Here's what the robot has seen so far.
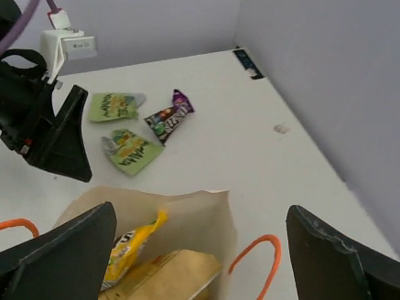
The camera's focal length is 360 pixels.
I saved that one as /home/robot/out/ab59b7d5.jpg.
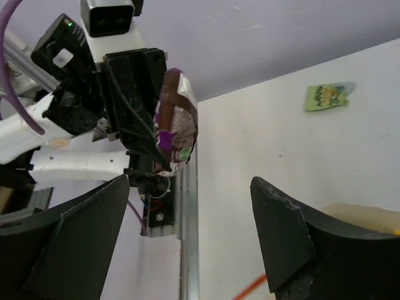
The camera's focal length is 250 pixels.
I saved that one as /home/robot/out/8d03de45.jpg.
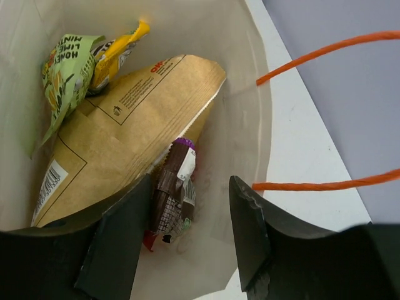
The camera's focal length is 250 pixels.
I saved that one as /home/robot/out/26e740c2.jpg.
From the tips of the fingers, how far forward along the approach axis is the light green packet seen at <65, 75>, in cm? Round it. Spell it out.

Five centimetres.

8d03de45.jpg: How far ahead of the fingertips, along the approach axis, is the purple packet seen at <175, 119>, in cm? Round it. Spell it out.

Six centimetres.

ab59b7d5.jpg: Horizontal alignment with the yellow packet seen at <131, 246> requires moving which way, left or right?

Left.

